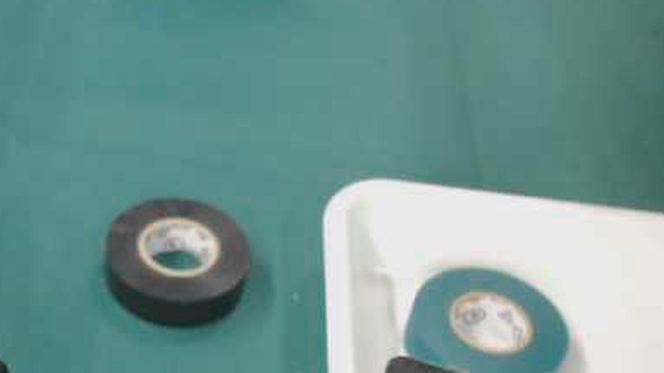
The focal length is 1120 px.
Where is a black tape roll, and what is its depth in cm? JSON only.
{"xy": [193, 291], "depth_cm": 48.1}
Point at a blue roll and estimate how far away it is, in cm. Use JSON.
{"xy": [484, 325], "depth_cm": 50.2}
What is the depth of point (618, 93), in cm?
65.5
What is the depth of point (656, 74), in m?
0.675
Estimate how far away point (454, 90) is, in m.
0.634
